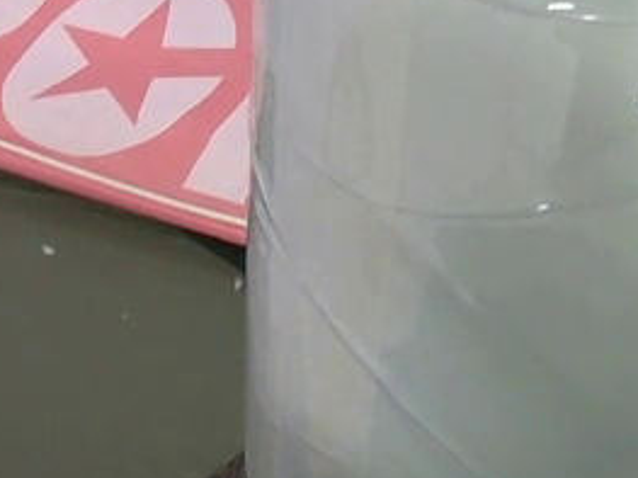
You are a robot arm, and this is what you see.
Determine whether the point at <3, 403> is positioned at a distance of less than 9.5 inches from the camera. Nope
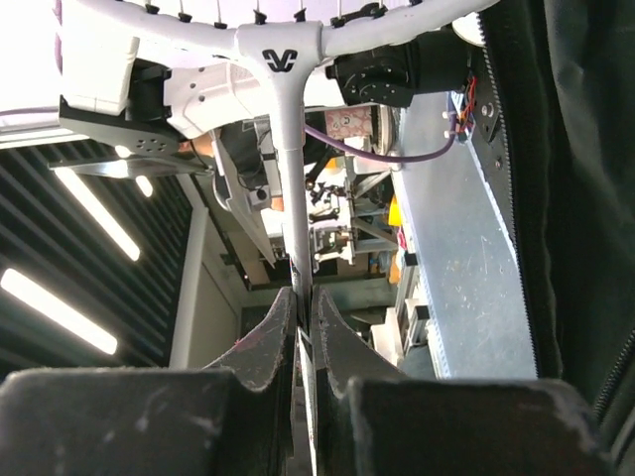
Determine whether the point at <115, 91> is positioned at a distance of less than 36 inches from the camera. Yep
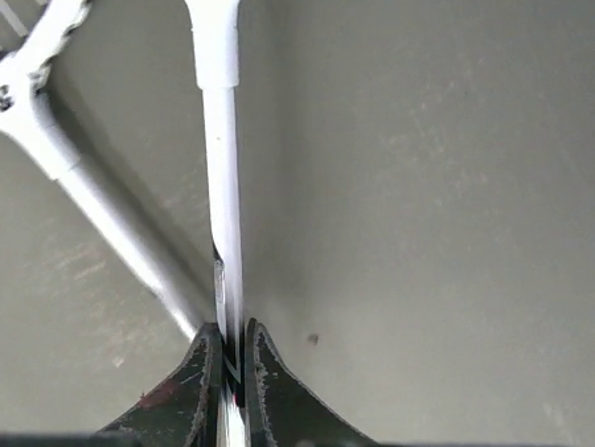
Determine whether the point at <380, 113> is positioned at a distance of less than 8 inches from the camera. Yep
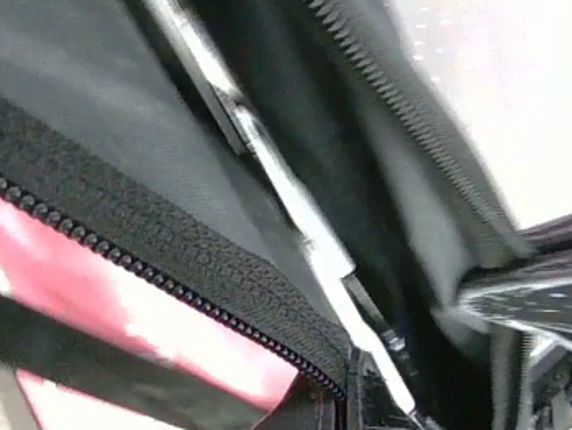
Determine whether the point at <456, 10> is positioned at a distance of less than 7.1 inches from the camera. Nope
